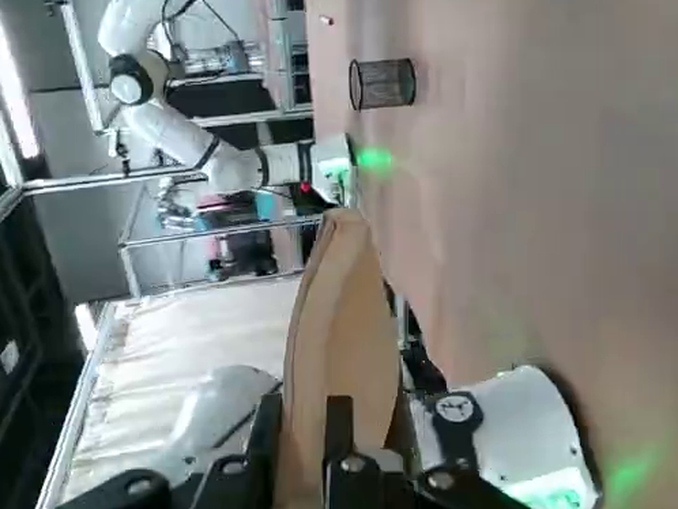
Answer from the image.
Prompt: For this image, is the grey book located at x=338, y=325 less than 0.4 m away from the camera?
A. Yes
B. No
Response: A

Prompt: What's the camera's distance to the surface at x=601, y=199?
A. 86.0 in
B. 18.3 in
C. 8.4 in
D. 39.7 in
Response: B

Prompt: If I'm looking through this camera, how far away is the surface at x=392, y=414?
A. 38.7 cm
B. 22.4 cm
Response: B

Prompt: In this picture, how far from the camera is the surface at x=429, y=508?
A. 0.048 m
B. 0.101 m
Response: B

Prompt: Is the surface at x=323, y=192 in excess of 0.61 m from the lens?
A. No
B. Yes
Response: B

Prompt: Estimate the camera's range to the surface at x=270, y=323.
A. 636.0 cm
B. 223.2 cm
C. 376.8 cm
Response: B

